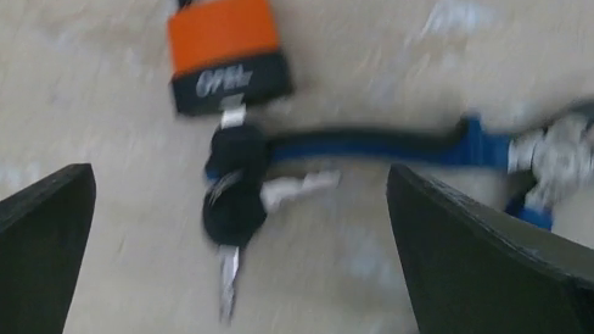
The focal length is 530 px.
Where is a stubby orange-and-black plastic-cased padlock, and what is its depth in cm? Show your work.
Position in the image: (230, 63)
Edge pixels: (168, 21), (267, 0)
Span in pixels = √((267 − 168)² + (21 − 0)²) = 101 px
Real span ≈ 4.0 cm
Distance from the camera = focal length × real span / span in pixels = 530 × 4.0 / 101 = 21.0 cm
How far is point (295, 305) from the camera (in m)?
0.210
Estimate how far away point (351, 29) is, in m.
0.211
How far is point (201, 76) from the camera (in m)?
0.197
